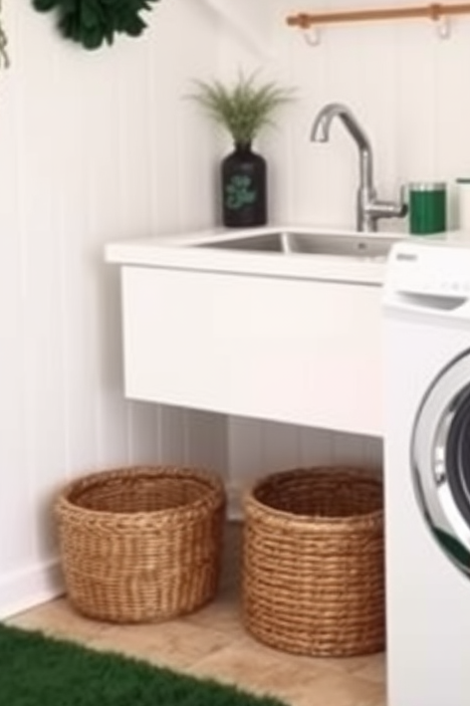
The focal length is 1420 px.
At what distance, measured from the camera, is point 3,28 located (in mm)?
3267

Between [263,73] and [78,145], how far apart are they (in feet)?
2.07

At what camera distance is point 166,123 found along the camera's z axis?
3.78 m

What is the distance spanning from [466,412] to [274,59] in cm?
159

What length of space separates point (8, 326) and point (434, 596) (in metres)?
1.28

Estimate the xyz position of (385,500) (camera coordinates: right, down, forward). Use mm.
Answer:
(286, 279, 2701)

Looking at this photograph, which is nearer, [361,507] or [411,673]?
[411,673]

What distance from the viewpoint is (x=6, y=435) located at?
3.42 metres

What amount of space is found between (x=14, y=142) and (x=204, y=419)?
1050mm

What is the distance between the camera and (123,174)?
12.0 feet

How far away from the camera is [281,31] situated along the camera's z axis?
150 inches

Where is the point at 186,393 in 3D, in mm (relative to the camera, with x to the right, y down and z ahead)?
(-113, 96, 3383)

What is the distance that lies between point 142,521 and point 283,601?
0.38 meters

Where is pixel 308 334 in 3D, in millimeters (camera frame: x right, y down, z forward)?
(162, -42, 3144)

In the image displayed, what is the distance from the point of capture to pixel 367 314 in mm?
3044

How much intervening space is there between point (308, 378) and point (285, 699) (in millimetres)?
685

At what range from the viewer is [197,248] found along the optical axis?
11.0 feet

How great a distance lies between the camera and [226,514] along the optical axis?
3.85m

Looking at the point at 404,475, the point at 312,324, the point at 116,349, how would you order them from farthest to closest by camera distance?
the point at 116,349, the point at 312,324, the point at 404,475

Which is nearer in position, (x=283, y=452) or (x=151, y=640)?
(x=151, y=640)

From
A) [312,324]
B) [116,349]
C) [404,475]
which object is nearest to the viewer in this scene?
[404,475]

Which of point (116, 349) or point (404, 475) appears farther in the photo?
point (116, 349)

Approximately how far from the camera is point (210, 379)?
3.34 m
